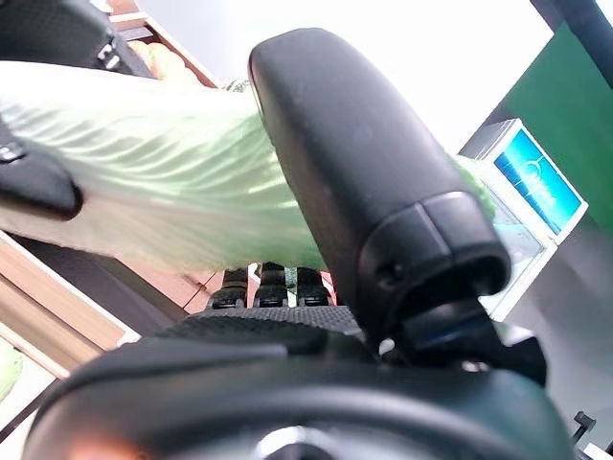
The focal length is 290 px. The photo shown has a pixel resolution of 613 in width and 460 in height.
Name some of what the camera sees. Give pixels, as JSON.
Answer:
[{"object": "leaves", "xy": [163, 182]}]

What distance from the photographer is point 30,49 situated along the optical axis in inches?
6.13

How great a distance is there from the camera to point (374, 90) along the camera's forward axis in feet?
0.222

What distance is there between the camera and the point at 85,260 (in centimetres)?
42.1

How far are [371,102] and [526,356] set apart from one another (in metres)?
0.061

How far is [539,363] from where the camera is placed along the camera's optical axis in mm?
56

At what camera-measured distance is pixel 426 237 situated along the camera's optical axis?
0.052 m

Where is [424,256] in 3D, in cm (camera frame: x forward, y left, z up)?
(5.2, -2.2, -0.6)

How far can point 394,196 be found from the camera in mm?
56

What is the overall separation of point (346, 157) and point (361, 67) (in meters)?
0.026

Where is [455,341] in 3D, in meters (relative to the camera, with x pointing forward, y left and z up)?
(0.056, -0.030, -0.023)

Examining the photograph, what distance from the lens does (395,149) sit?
0.060 meters

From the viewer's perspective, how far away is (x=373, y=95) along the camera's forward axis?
0.067 meters

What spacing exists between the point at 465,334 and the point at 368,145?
0.140 feet

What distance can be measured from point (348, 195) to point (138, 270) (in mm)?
429
